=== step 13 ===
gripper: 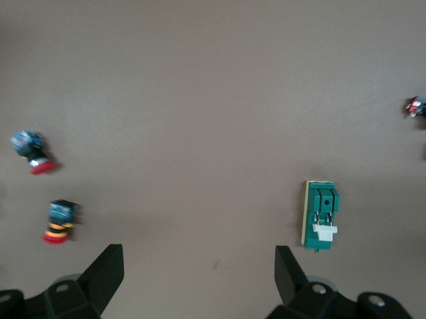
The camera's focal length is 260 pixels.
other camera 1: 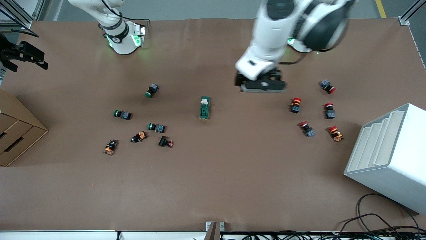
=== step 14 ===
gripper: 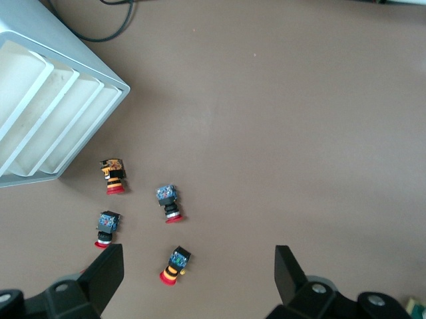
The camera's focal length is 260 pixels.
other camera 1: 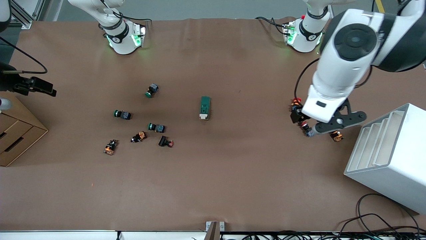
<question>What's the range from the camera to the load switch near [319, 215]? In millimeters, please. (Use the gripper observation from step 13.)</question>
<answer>445 mm</answer>
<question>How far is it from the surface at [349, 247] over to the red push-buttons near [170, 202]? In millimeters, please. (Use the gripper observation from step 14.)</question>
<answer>370 mm</answer>
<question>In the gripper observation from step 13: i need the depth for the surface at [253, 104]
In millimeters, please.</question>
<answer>474 mm</answer>
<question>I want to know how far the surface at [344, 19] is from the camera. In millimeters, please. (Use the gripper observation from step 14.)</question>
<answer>490 mm</answer>
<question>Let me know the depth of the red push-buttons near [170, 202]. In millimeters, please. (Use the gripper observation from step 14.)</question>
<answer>536 mm</answer>
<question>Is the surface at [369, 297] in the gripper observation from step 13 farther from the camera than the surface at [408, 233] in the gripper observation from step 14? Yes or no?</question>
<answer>No</answer>
